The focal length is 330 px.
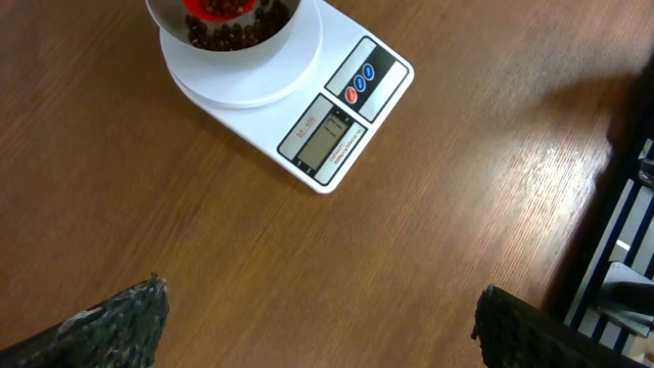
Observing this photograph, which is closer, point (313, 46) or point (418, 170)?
point (313, 46)

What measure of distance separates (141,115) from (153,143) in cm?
3.1

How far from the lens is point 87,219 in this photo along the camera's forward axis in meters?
0.296

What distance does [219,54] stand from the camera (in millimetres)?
237

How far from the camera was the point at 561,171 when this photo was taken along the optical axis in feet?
1.064

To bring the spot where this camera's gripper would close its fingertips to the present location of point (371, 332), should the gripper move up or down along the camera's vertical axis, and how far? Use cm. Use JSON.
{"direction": "down", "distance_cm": 9.6}

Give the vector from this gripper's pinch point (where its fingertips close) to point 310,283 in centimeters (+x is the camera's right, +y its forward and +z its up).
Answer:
(-1.4, 20.0, -5.4)

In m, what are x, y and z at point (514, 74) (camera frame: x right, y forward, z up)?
(0.193, 0.340, 0.114)

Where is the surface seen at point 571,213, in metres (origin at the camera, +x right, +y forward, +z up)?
(0.236, 0.318, -0.027)

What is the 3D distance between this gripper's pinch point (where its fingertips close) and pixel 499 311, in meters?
0.047

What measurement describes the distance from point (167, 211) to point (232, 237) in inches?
2.54

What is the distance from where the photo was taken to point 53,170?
0.990ft

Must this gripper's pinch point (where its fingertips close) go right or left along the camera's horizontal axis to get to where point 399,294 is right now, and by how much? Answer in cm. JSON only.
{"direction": "right", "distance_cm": 6.5}

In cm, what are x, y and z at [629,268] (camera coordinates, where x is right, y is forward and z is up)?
(26.1, 28.3, -7.2)

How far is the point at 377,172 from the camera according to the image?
315 millimetres

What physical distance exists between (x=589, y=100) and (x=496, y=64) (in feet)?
0.337

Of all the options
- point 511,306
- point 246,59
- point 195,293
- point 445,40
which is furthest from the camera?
point 445,40

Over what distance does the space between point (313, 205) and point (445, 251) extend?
0.129 meters

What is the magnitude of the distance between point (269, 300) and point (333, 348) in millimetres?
70

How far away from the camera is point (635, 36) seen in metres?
0.354

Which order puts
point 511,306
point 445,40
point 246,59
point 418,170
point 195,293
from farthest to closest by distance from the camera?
point 445,40 > point 418,170 > point 195,293 > point 246,59 > point 511,306

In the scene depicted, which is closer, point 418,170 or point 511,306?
point 511,306

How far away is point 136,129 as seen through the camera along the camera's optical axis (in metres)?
0.312

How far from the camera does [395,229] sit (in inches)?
12.08

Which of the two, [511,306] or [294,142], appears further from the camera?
[294,142]

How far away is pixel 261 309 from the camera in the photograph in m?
0.290

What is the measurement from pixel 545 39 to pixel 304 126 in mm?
277
